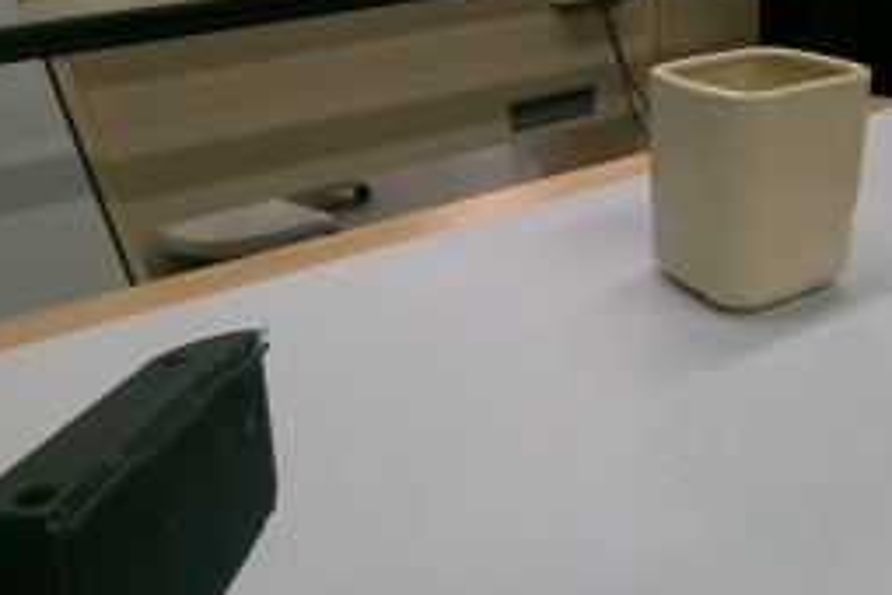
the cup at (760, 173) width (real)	96 mm
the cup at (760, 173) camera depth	330 mm
